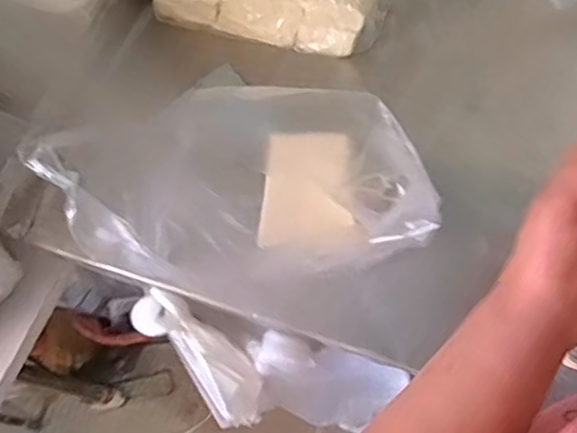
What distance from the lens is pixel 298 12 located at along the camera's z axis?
60.3 cm

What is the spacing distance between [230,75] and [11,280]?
27.2 cm

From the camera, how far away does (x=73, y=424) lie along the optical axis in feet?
4.41

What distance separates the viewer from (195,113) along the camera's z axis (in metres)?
0.56

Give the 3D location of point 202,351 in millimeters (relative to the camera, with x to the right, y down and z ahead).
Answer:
(-75, 125, 624)

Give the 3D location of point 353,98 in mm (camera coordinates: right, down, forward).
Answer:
(58, -101, 537)

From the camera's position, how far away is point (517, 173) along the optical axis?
610mm

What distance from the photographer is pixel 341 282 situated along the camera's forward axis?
1.824 ft

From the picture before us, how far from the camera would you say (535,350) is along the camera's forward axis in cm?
31.5

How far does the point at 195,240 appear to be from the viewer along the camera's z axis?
22.98 inches

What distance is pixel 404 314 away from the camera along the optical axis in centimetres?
57.4

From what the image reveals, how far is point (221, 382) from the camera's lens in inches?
24.84

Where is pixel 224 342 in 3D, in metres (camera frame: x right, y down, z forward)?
(-0.055, 0.119, 0.634)

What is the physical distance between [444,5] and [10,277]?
486 mm

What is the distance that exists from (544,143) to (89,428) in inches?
42.60
